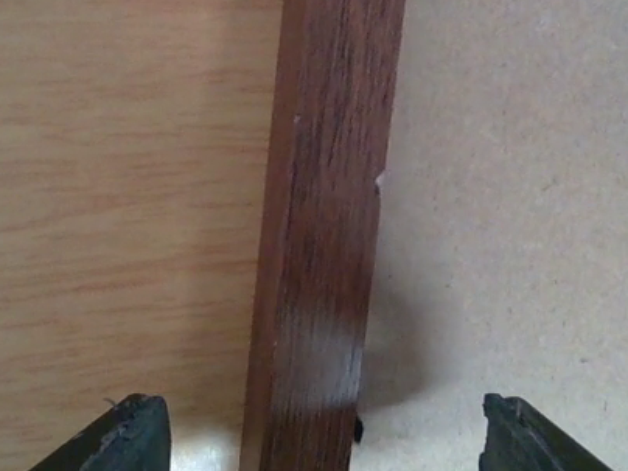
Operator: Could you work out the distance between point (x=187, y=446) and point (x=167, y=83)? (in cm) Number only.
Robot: 6.2
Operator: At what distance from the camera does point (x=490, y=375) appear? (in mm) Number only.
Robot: 112
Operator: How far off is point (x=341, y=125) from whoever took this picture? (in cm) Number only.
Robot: 8.8
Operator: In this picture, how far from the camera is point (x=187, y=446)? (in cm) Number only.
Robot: 10.6
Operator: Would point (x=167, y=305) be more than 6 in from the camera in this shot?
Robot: nope
